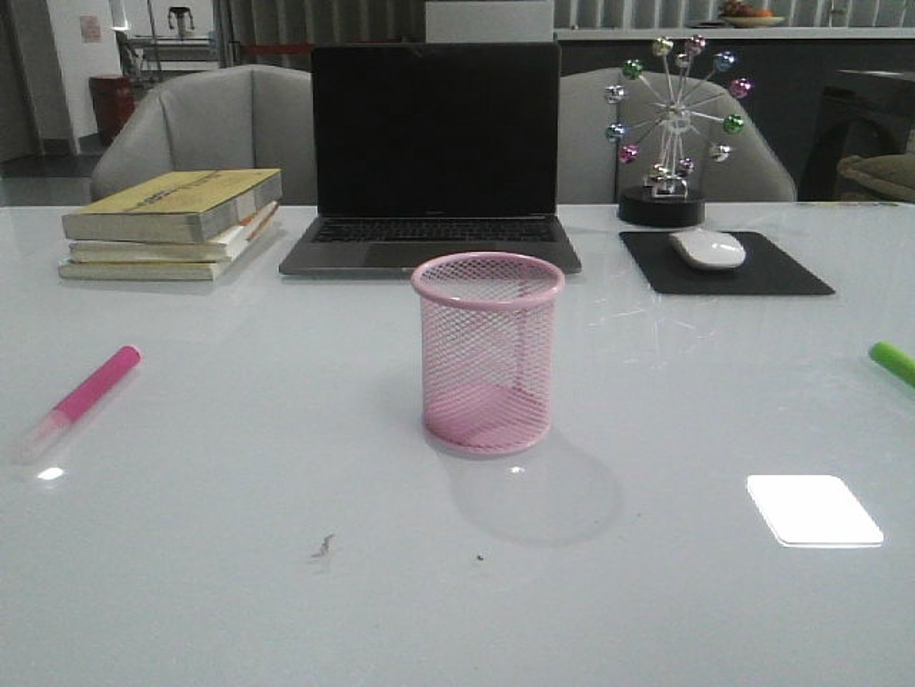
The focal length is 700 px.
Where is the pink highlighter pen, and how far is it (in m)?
(126, 359), 0.505 m
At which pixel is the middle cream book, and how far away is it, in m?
(228, 244), 0.704 m
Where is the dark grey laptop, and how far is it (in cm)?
(422, 153), 87.3 cm
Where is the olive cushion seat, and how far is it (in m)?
(898, 169), 1.550 m
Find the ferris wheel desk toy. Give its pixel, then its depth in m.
(665, 199), 0.857 m
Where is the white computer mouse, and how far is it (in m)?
(709, 249), 0.694 m
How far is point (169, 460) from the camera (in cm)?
41.2
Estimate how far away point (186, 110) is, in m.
1.208
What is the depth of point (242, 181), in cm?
79.0
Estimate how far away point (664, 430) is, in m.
0.441
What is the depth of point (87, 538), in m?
0.349
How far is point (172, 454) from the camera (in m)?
0.418
